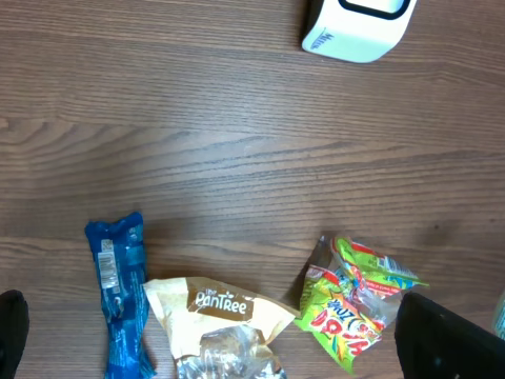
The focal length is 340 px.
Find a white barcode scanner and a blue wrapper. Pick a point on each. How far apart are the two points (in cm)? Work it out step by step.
White barcode scanner: at (356, 27), depth ≈ 32.8 cm
Blue wrapper: at (116, 238), depth ≈ 34.7 cm
Offset across the image ≈ 31.4 cm
Depth offset = 34.7 - 32.8 = 1.9 cm
Total distance = sqrt(offset across the image^2 + depth offset^2) = sqrt(31.4^2 + 1.9^2) = 31.5 cm
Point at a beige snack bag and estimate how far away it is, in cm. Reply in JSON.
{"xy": [221, 320], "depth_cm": 34.5}
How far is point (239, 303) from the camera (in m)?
0.343
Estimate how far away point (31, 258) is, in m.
0.362
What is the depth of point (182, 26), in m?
0.365
